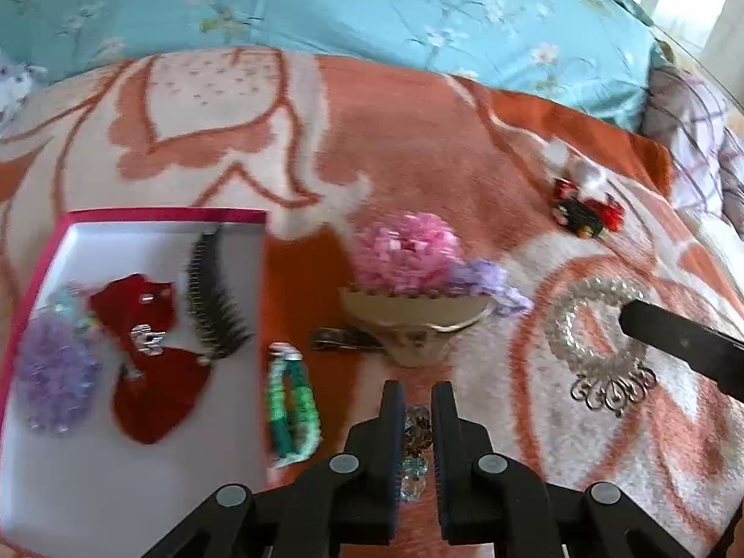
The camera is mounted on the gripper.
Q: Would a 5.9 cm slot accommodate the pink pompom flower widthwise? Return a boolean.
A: false
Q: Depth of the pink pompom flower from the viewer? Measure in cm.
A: 29.2 cm
